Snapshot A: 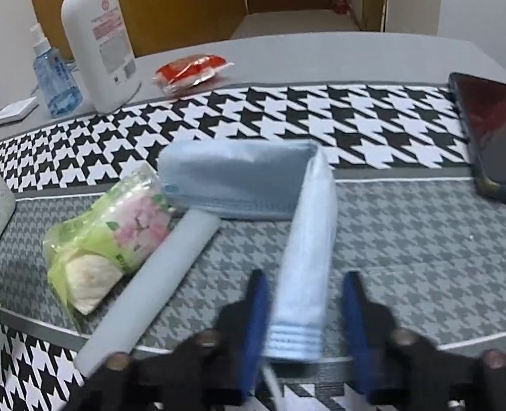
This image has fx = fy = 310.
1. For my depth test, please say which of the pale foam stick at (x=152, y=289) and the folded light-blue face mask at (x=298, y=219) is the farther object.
the pale foam stick
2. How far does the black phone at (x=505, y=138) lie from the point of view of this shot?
approx. 165 mm
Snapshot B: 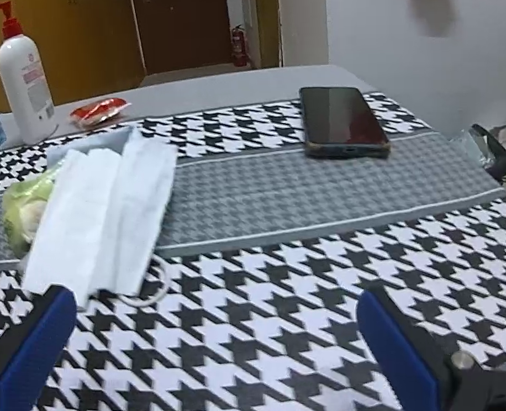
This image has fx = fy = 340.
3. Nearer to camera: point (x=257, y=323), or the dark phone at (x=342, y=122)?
point (x=257, y=323)
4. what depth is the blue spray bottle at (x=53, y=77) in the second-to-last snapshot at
approx. 311 mm
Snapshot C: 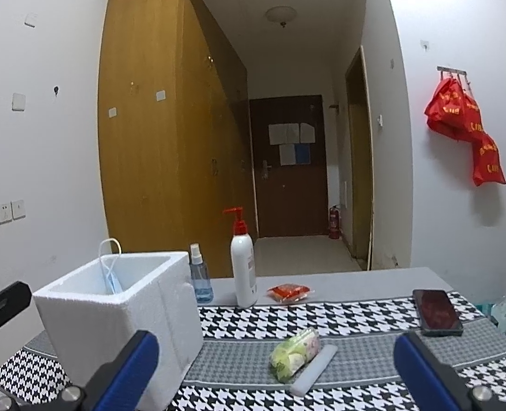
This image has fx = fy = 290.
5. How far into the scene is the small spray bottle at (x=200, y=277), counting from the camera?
approx. 596 mm
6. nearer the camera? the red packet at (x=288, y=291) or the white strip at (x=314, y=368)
the white strip
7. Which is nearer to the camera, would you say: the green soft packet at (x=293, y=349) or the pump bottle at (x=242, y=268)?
the green soft packet
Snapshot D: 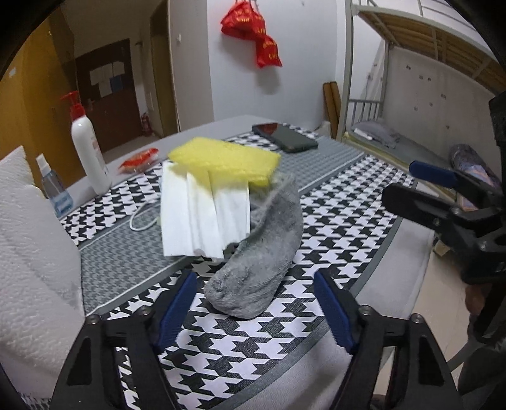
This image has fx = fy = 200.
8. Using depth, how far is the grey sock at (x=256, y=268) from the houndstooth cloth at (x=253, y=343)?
approx. 58 mm
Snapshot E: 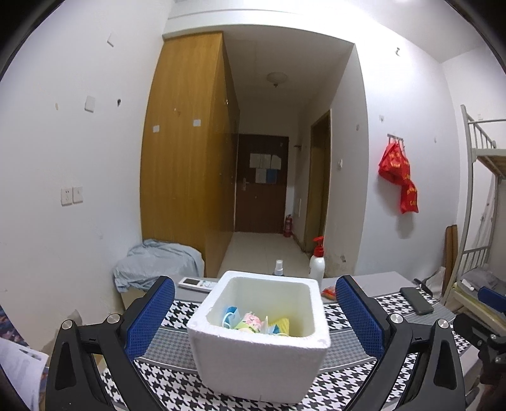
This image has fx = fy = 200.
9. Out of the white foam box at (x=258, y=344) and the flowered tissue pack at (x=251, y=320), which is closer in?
the white foam box
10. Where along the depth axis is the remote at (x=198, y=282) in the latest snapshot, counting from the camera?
approx. 591 mm
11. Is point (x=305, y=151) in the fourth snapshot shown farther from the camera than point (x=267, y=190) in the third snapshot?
no
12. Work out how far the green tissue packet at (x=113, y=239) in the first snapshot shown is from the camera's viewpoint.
approx. 143 mm
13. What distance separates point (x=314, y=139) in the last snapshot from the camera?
approx. 2711 mm
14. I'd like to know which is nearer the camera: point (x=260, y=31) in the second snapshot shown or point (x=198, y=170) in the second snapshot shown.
point (x=198, y=170) in the second snapshot shown
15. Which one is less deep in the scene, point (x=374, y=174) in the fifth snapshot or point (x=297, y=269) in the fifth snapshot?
point (x=374, y=174) in the fifth snapshot
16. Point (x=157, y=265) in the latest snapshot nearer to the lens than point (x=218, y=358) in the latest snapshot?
no
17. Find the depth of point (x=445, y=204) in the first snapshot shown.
approx. 155 mm
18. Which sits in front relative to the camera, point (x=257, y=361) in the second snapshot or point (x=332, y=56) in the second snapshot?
point (x=257, y=361) in the second snapshot
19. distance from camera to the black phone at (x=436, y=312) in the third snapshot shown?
approx. 410 mm
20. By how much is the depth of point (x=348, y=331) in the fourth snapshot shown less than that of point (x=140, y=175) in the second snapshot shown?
157 mm
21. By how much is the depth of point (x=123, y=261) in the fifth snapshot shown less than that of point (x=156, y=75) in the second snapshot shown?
2427 mm
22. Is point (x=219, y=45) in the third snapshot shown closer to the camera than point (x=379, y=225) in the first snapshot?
no
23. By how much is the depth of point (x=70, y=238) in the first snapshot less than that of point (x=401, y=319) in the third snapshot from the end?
291 mm
